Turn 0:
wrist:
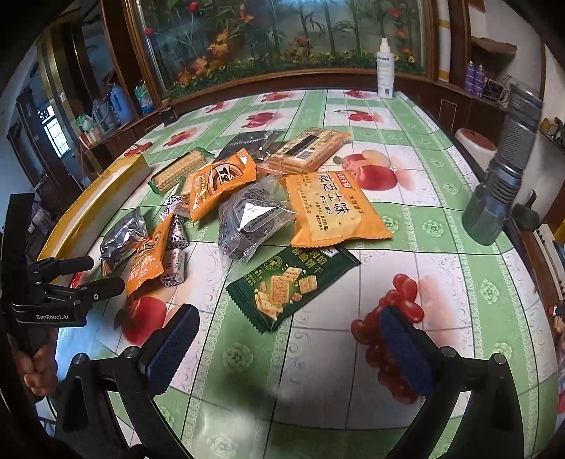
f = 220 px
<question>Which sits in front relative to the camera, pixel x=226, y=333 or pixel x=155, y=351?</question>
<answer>Pixel x=155, y=351.</answer>
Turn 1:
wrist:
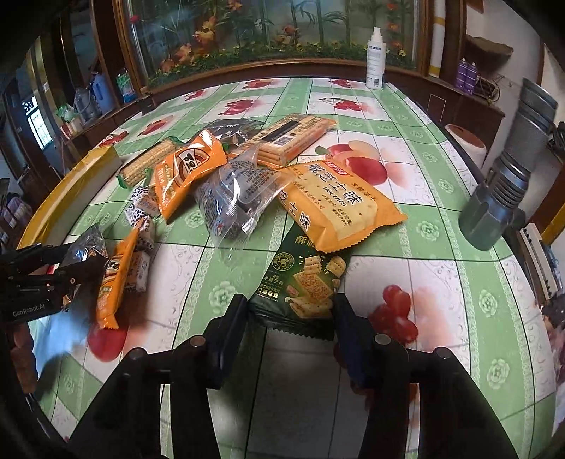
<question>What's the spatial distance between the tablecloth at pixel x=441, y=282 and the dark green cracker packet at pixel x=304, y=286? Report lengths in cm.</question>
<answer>About 10.5 cm.</answer>
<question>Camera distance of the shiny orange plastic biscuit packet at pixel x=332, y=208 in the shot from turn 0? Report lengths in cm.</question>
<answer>About 17.4 cm.</answer>
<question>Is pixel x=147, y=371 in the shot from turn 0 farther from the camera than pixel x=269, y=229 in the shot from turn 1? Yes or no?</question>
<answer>No.</answer>
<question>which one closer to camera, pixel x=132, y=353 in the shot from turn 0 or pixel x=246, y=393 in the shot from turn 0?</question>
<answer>Pixel x=132, y=353 in the shot from turn 0.</answer>
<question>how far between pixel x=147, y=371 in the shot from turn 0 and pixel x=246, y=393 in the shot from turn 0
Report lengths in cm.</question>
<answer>About 8.3 cm.</answer>
